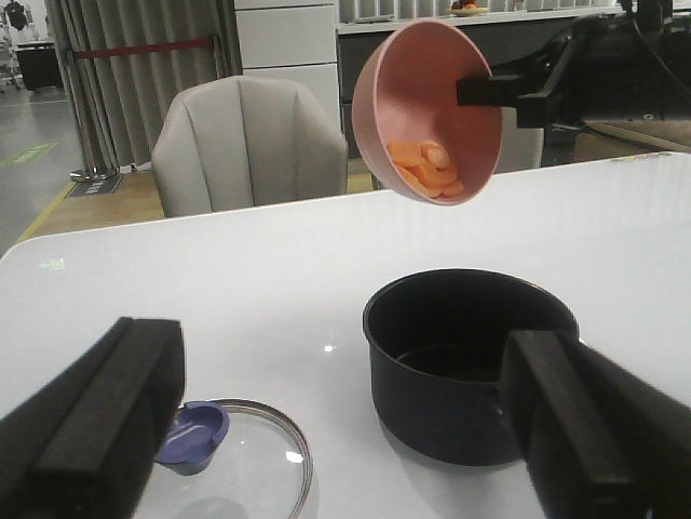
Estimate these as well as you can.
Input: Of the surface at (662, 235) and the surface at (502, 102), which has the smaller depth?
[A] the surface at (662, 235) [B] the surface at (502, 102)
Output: B
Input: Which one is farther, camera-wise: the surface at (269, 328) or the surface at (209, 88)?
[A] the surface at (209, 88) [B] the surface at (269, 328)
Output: A
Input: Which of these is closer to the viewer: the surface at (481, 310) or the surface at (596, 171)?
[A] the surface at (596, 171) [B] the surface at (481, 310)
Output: B
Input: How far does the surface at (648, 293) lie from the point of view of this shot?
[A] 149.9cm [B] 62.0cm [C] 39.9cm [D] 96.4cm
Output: B
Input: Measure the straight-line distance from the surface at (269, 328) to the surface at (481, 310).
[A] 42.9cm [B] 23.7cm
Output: B
